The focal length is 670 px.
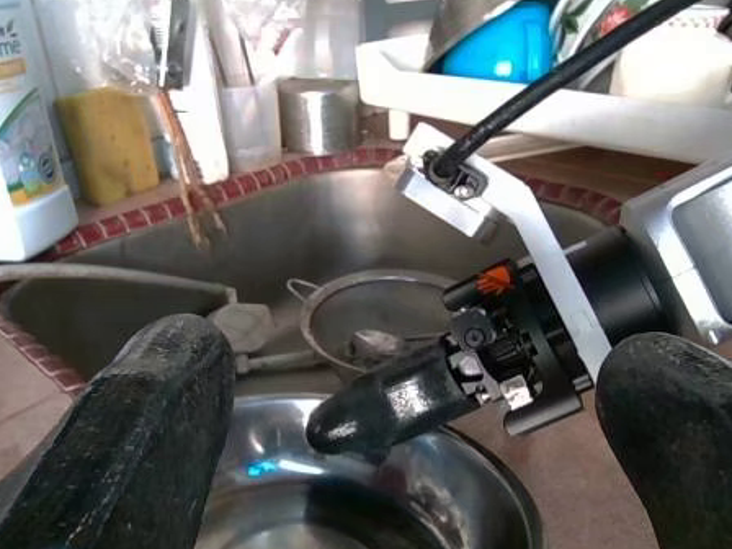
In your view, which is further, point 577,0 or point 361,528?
point 577,0

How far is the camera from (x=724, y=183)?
0.199m

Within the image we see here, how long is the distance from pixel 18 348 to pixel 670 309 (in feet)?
1.060

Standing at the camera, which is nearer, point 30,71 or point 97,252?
point 30,71

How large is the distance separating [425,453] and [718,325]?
0.104 meters

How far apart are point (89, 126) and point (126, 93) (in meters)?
0.042

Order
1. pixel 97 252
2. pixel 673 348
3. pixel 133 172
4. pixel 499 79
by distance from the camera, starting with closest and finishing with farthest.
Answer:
pixel 673 348 < pixel 97 252 < pixel 133 172 < pixel 499 79

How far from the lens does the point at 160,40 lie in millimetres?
517

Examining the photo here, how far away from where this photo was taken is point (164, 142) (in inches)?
23.49

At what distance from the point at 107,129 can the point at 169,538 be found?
0.532 m

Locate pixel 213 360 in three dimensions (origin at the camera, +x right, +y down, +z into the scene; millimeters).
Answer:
(-22, 12, 94)

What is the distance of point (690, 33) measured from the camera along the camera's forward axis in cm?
47.6

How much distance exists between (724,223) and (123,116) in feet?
1.591

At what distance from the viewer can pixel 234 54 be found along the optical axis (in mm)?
586

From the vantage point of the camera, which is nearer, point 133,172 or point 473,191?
point 473,191

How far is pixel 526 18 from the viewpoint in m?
0.650

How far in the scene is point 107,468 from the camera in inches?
2.48

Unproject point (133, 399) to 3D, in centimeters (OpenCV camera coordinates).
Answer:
(-2.6, 1.4, 7.3)

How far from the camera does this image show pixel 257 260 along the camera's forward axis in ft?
2.076

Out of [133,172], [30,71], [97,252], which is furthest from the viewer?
[133,172]

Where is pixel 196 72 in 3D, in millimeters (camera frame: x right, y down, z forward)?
(-142, -169, 560)

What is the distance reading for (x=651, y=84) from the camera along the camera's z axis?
492 mm

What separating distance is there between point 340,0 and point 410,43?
0.084m
